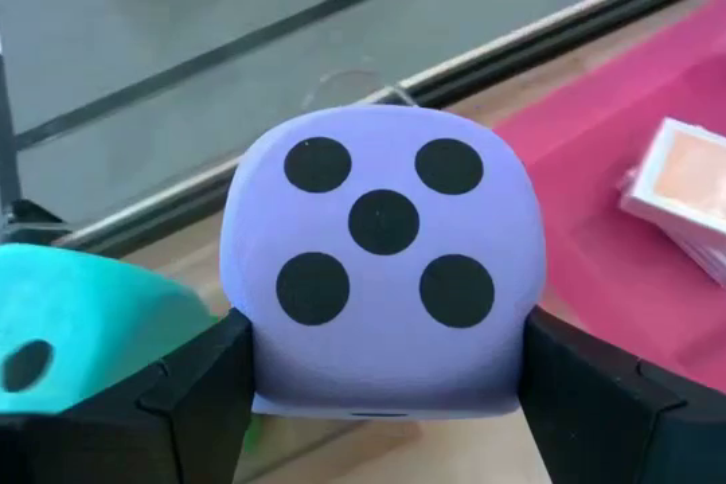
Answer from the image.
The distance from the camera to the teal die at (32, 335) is 14.5cm.
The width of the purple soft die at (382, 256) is 7.5cm.
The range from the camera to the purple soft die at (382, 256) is 9.8cm.
